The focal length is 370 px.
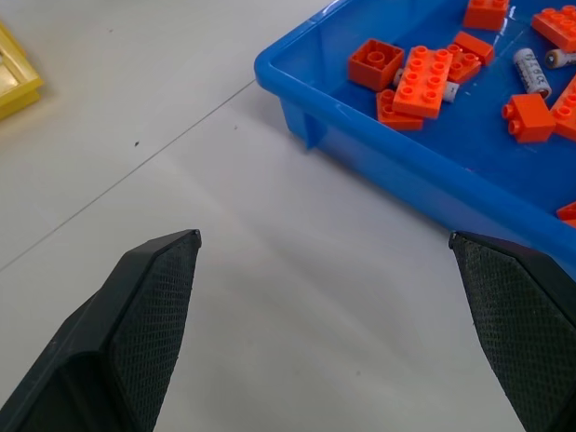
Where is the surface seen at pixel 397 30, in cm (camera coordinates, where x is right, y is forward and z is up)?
(9.1, 30.0, 15.4)

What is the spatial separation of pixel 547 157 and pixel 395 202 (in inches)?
4.05

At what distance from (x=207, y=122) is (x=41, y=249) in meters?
0.148

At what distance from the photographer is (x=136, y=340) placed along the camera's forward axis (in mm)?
64

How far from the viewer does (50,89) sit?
345 mm

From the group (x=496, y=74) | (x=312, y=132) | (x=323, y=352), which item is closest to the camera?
(x=323, y=352)

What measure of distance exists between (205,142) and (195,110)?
0.039m

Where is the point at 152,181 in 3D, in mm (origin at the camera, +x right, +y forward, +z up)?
(-99, 267, 25)

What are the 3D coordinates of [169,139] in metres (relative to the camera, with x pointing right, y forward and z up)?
(-0.092, 0.287, 0.060)

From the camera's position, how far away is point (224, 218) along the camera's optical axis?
0.784ft

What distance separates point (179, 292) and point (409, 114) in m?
0.209

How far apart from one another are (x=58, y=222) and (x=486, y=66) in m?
0.338

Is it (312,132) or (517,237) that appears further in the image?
(312,132)

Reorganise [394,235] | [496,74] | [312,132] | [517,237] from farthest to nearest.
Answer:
[496,74]
[312,132]
[394,235]
[517,237]

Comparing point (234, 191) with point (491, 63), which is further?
point (491, 63)

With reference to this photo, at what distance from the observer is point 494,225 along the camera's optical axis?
168 mm

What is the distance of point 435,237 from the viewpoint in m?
0.210

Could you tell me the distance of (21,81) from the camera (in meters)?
0.305

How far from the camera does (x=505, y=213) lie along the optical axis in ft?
0.503

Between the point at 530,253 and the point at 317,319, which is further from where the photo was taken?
the point at 317,319

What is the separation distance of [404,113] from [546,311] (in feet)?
0.676

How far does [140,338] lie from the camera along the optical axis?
6.5 centimetres

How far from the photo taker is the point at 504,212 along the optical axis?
0.153m
